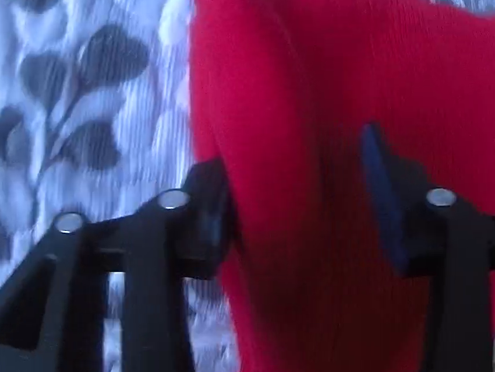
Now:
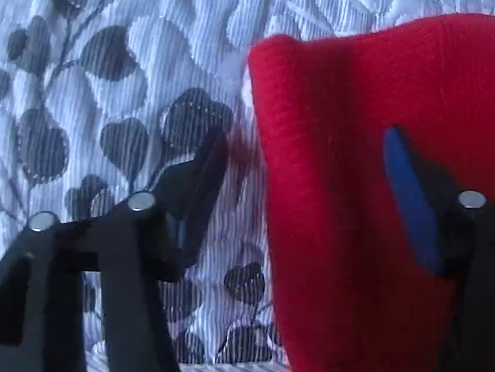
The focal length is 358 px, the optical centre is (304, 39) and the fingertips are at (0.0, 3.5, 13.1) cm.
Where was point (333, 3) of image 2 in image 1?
out of view
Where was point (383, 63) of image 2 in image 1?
[316, 10]
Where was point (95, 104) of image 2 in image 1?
[18, 36]
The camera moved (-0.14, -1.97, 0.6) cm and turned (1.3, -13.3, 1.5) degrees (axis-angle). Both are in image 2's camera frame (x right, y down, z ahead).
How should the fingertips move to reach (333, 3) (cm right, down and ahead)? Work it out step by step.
Same point in image 1: out of view, so can't triangulate
Depth ≈ 16.6 cm
Right of the camera = (x - centre x) × depth / focal length = (333 - 304) × 16.6 / 358 = 1.3 cm
Down from the camera = (y - centre y) × depth / focal length = (3 - 39) × 16.6 / 358 = -1.7 cm
From the fingertips = (right, down, depth) - fingertips = (1.3, -1.7, 16.6) - (0.0, 3.5, 13.1) = (1.3, -5.2, 3.5) cm
Between the fingers? no
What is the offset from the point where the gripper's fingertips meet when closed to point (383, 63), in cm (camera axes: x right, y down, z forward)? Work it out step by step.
Same point in image 1: (316, 10)
Lens distortion: small
Without the rotation = (316, 10) rotated by (-1.3, 13.3, -1.5) degrees = (401, 16)
Disparity in y = 16 - 63 = -47 px
Pixels from centre = 16 - 39 = -23 px
Depth = (focal length × move down - pixels from centre × move ahead) / disparity = (358 × (-1.97) - (-23) × 0.6) / (-47) = (-705.26 - (-13.8)) / (-47) = -691.46 / (-47) = 14.7 cm
Right of the camera = (x - centre x) × depth / focal length = (383 - 304) × 14.7 / 358 = 3.2 cm
Down from the camera = (y - centre y) × depth / focal length = (63 - 39) × 14.7 / 358 = 1.0 cm
From the fingertips = (right, down, depth) - fingertips = (3.2, 1.0, 14.7) - (0.0, 3.5, 13.1) = (3.2, -2.5, 1.6) cm
Between the fingers? no
